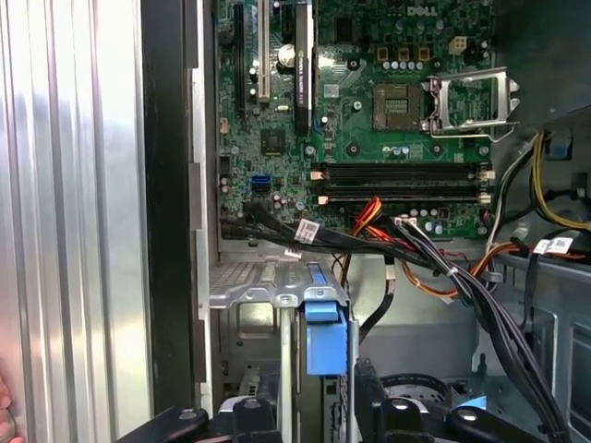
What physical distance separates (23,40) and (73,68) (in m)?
0.050

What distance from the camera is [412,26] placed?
0.319 metres

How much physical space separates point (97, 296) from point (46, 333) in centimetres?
6.1

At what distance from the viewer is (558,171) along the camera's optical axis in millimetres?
339

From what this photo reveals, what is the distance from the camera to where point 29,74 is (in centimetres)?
33.0

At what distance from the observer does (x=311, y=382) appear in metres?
0.198

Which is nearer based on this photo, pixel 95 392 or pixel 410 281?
pixel 410 281

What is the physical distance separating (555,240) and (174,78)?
0.870 ft

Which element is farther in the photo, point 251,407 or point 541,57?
point 541,57

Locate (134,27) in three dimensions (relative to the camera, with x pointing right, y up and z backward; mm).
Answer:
(-146, 181, -332)

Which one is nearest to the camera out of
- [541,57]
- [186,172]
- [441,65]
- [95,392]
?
[186,172]

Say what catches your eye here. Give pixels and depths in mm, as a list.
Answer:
- green motherboard (369,112): 323 mm
- disk (324,333): 192 mm

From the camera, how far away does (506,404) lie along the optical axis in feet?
1.028

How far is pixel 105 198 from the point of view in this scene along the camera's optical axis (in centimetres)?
33.9

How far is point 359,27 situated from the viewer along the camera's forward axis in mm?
318

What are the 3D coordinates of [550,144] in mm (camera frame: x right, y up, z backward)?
(239, 75, -336)

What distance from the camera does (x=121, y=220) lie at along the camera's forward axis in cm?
34.1

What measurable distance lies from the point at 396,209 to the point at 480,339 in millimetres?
125
